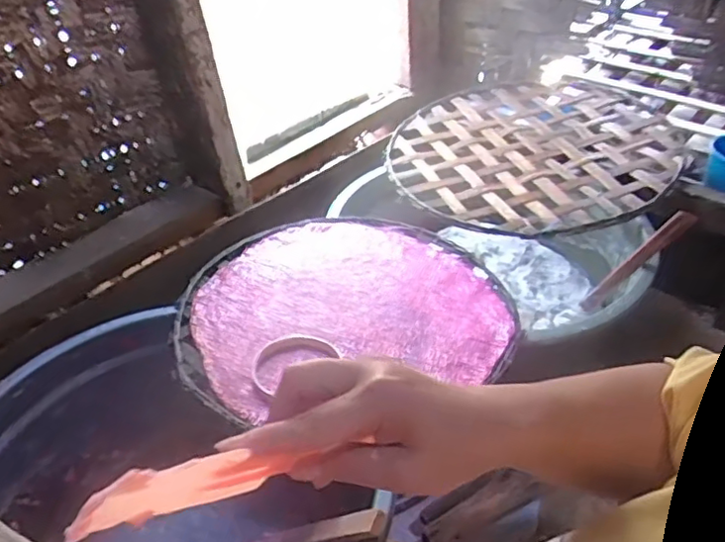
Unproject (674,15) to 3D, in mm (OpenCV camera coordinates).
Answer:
(431, -353, 867)

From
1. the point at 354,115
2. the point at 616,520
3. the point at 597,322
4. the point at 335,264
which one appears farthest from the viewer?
the point at 354,115

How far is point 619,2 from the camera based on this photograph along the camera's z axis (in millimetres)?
945

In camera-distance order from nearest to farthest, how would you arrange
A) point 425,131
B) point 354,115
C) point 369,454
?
1. point 369,454
2. point 425,131
3. point 354,115

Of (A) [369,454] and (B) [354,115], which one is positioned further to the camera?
(B) [354,115]

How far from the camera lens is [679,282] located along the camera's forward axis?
0.87m

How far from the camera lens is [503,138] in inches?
37.81

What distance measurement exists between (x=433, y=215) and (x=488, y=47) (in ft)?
1.45

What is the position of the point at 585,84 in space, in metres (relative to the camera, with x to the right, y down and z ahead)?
(0.373, -0.312, 1.051)

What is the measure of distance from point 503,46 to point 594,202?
0.42 m

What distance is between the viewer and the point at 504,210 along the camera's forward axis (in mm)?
822

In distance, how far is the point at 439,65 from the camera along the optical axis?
45.92 inches

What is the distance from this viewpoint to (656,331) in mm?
892

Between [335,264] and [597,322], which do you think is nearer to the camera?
[597,322]

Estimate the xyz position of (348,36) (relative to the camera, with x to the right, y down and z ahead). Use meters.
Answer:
(-0.033, -0.547, 1.462)

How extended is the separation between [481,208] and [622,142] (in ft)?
0.80

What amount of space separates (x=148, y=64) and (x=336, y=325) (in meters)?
0.47

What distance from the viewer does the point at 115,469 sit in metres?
0.74

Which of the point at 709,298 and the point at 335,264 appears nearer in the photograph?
the point at 335,264

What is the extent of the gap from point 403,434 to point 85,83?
72.5 cm

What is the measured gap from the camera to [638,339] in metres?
0.89

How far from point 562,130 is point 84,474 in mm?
804

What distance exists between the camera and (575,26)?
1.03 metres
